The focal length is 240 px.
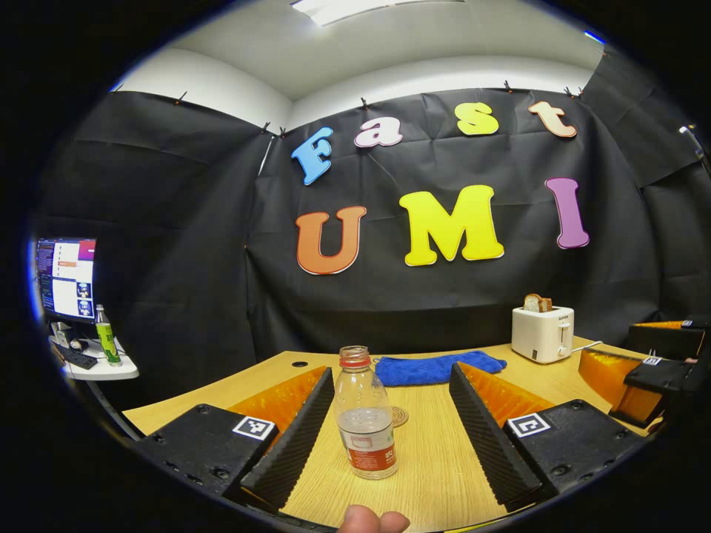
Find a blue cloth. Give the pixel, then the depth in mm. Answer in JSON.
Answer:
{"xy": [438, 366], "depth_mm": 500}

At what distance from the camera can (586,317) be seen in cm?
50.4

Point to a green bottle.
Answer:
(106, 337)

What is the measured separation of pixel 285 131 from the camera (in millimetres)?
1302

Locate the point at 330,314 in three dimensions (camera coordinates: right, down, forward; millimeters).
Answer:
(-87, 181, 780)

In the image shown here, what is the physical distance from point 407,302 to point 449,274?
16.1 cm

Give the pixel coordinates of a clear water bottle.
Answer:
(366, 424)

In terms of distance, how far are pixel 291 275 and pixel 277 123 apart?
4.362 ft

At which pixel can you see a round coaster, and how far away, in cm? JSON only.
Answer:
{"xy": [400, 416], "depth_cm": 31.9}

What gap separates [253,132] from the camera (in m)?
1.119

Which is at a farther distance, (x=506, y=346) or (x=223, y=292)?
(x=223, y=292)

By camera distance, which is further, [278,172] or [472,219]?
[278,172]

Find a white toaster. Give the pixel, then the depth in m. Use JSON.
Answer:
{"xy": [543, 334], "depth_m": 0.395}

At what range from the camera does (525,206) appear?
0.602 meters

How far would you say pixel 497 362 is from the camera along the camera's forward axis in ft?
1.455

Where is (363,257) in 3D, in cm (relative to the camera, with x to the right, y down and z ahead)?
(2.5, -3.2, 77.8)

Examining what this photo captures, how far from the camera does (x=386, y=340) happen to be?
718 millimetres

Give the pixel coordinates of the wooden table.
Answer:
(434, 459)

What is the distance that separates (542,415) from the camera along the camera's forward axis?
0.050 metres

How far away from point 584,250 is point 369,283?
0.758 m

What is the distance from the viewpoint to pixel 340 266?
2.637ft

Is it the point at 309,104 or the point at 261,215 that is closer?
the point at 261,215

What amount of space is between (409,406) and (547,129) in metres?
1.185
